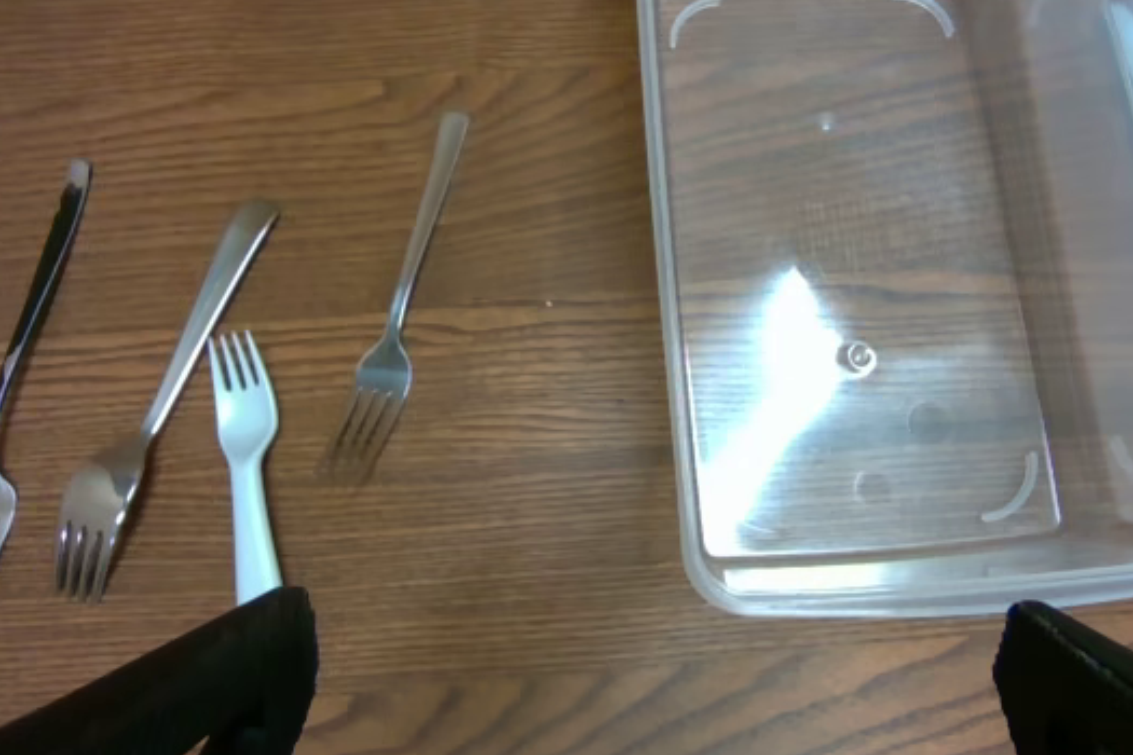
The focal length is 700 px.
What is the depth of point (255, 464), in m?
0.29
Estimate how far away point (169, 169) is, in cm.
32.9
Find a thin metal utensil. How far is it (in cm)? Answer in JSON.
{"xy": [383, 372], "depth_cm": 30.9}
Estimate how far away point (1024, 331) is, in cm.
32.2
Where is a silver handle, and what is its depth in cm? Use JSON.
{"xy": [249, 231], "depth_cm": 32.1}
